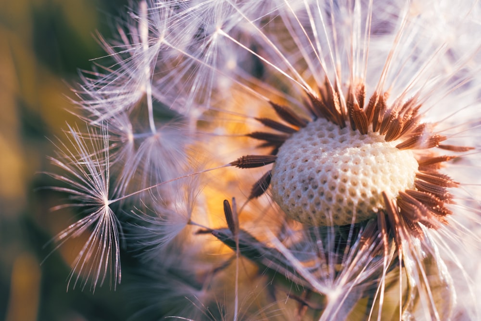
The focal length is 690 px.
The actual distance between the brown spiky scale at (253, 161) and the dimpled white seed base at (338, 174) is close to 8 millimetres.
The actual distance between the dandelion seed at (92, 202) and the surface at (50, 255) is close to 11 millimetres.
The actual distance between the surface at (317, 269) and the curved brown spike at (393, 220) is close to 7 millimetres.
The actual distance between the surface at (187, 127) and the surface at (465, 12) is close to 25 millimetres.
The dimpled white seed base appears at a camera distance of 46 millimetres.
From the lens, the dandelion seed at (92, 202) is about 52 millimetres away.
